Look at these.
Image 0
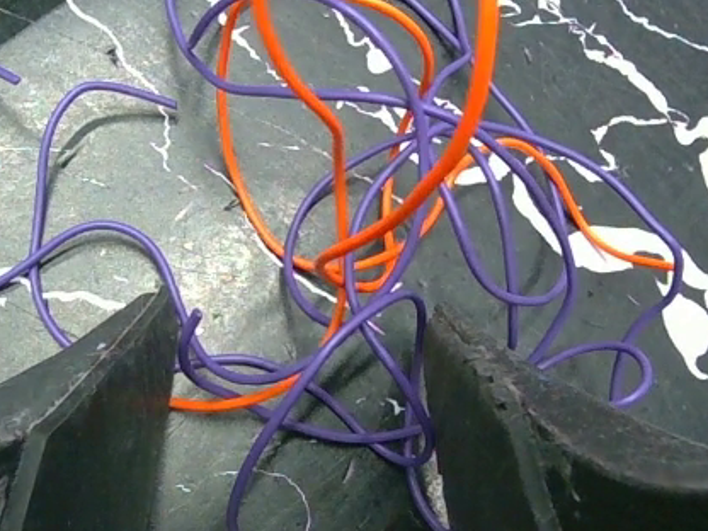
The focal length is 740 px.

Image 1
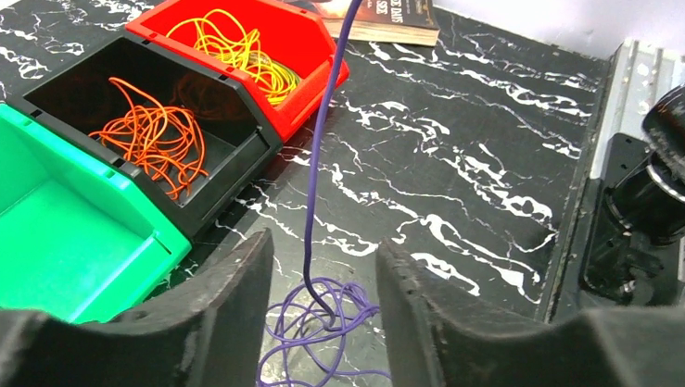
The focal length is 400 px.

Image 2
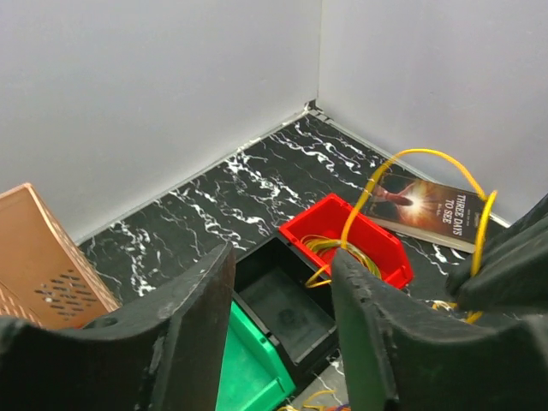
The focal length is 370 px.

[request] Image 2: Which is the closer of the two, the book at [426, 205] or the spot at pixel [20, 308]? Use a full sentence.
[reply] Of the book at [426, 205] and the spot at pixel [20, 308], the shallower in depth is the spot at pixel [20, 308].
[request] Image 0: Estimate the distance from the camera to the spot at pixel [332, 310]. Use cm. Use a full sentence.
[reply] The camera is separated from the spot at pixel [332, 310] by 16.0 centimeters.
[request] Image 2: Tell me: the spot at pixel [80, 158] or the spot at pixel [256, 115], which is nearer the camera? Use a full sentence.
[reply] Between the spot at pixel [80, 158] and the spot at pixel [256, 115], the lens is nearest to the spot at pixel [80, 158].
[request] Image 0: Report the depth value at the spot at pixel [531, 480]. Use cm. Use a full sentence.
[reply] The image puts the spot at pixel [531, 480] at a depth of 8.0 centimeters.
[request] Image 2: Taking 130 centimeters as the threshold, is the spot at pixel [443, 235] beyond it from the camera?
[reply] No
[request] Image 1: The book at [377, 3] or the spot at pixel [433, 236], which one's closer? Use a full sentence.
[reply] Weighing the spot at pixel [433, 236] against the book at [377, 3] for camera distance, the nearer is the spot at pixel [433, 236].
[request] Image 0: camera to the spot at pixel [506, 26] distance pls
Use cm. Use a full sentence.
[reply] In camera coordinates, the spot at pixel [506, 26] has a depth of 19.2 centimeters.
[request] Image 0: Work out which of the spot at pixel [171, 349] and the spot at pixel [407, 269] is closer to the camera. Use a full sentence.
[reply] Between the spot at pixel [171, 349] and the spot at pixel [407, 269], the one closer to the camera is the spot at pixel [171, 349].
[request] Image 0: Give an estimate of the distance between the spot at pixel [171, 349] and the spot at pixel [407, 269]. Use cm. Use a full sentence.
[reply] The Euclidean distance from the spot at pixel [171, 349] to the spot at pixel [407, 269] measures 5.5 centimeters.
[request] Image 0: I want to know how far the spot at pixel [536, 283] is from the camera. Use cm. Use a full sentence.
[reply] The image puts the spot at pixel [536, 283] at a depth of 17.3 centimeters.
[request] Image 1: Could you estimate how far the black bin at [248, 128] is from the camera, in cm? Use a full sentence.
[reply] The image puts the black bin at [248, 128] at a depth of 35.4 centimeters.
